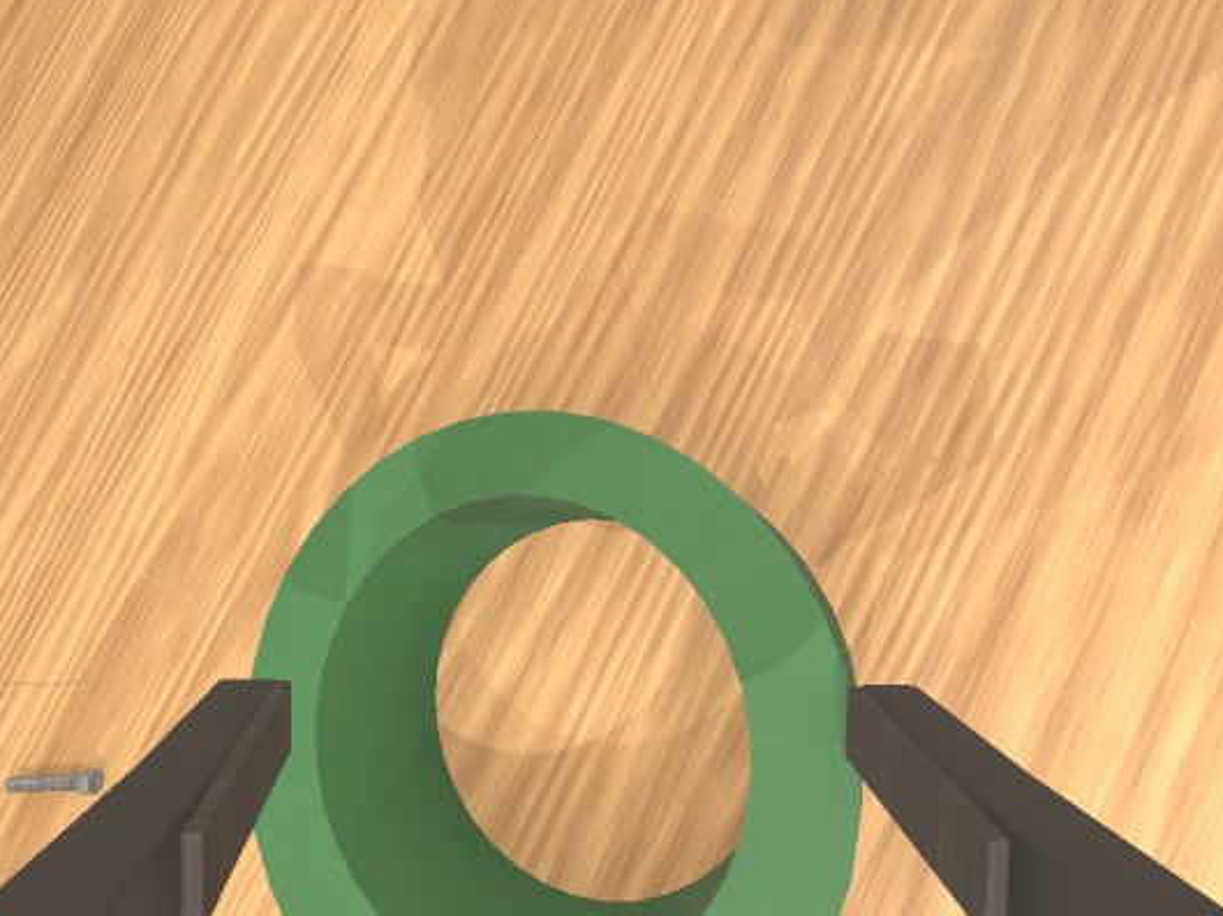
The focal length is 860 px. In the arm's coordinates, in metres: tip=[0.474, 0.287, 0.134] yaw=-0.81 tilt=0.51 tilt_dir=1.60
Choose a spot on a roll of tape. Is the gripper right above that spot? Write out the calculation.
Roll of tape: pixel (391, 618)
Spot straight below the gripper: (667, 680)
Offset right in the image ≈ -0.050 m
Offset up in the image ≈ 0.012 m
Image right, in the arm's axes = (cos(yaw), sin(yaw)) = (cos(-0.81), sin(-0.81)) = (0.689, -0.724)
Image up, in the arm's axes = (-sin(yaw), cos(yaw)) = (0.724, 0.689)
Move = offset right * image right + offset up * image up = -0.050 * (0.689, -0.724) + 0.012 * (0.724, 0.689) = (-0.026, 0.044) m
New position = tip + move = (0.474, 0.287) + (-0.026, 0.044) = (0.448, 0.331) m
Length of the move = sqrt((-0.026)^2 + 0.044^2) = 0.051 m
Lined up (within 0.02 m)? 0.051 >= 0.02, so no
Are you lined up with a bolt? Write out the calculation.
Bolt: pixel (58, 782)
Spot straight below the gripper: (667, 680)
Offset right in the image ≈ -0.159 m
Offset up in the image ≈ -0.031 m
Image right, in the arm's axes = (cos(yaw), sin(yaw)) = (cos(-0.81), sin(-0.81)) = (0.689, -0.724)
Image up, in the arm's axes = (-sin(yaw), cos(yaw)) = (0.724, 0.689)
Move = offset right * image right + offset up * image up = -0.159 * (0.689, -0.724) + (-0.031) * (0.724, 0.689) = (-0.132, 0.094) m
New position = tip + move = (0.474, 0.287) + (-0.132, 0.094) = (0.342, 0.381) m
Length of the move = sqrt((-0.132)^2 + 0.094^2) = 0.162 m
Lined up (within 0.02 m)? 0.162 >= 0.02, so no
